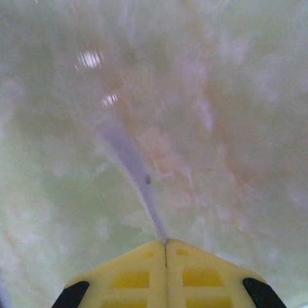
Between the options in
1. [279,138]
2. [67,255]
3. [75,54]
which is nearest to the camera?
[279,138]

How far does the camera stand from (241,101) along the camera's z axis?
0.403ft

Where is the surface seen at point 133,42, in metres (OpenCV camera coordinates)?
(-0.011, -0.059, 0.133)

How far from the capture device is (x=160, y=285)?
6.1 cm

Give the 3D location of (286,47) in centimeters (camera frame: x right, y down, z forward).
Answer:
(6.1, -4.9, 11.2)

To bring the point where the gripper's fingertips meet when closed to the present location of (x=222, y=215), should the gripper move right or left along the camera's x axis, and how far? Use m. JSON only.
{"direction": "right", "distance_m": 0.034}

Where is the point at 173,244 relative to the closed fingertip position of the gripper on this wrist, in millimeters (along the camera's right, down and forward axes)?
(2, -6, -9)

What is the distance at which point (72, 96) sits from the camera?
151mm

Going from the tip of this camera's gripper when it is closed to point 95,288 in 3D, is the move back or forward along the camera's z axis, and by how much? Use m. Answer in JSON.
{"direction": "back", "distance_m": 0.032}

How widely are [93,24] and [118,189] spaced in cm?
9.6

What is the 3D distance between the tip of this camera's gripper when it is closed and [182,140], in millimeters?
63

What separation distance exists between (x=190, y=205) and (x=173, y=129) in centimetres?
4.4

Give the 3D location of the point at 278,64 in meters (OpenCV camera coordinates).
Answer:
(0.058, -0.042, 0.115)

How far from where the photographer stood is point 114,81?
0.462 ft

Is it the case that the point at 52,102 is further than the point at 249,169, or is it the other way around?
the point at 52,102

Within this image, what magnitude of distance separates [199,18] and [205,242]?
12.0 cm

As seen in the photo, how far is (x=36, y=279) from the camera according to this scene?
0.19 meters

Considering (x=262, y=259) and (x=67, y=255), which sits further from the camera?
(x=67, y=255)

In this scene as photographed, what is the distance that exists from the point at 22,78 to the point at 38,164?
0.06 metres

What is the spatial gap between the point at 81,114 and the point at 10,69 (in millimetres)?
57

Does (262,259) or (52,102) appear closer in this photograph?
(262,259)

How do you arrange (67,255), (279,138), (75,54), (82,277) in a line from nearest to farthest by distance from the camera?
1. (82,277)
2. (279,138)
3. (75,54)
4. (67,255)

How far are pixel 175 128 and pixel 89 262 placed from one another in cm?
11.2

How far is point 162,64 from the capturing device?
0.13 metres

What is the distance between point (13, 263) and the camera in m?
0.20

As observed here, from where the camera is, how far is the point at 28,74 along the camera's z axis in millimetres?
157

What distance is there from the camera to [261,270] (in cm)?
13.7
